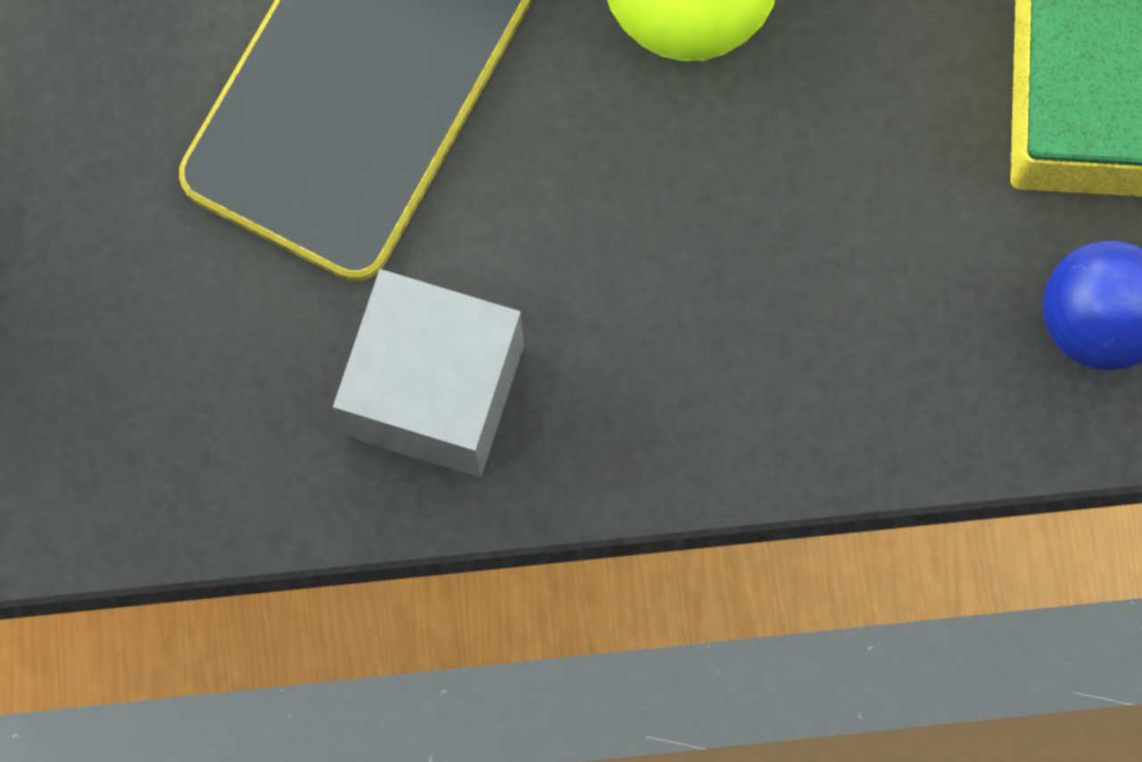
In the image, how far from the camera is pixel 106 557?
85.9 centimetres

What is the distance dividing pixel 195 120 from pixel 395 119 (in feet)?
0.230

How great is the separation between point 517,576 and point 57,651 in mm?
321

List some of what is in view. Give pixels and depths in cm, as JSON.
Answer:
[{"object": "ball", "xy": [1097, 305], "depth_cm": 83.5}]

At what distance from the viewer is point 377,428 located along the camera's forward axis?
835mm

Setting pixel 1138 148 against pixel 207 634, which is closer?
pixel 1138 148

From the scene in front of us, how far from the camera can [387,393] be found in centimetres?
82.2

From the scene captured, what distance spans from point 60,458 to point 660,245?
0.214 metres

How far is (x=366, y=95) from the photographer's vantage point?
0.886m

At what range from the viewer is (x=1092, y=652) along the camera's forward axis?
49.4cm

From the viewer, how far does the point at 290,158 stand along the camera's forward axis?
0.881 metres

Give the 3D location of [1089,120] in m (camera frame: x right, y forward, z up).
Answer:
(0.170, 0.849, 0.085)

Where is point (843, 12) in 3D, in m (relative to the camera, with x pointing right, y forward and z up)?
(0.095, 0.900, 0.128)

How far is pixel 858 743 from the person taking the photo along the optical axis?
20.39 inches

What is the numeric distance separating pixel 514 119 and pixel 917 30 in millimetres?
143

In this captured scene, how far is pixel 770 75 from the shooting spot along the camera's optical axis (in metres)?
0.895

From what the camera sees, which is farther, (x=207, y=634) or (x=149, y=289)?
(x=207, y=634)
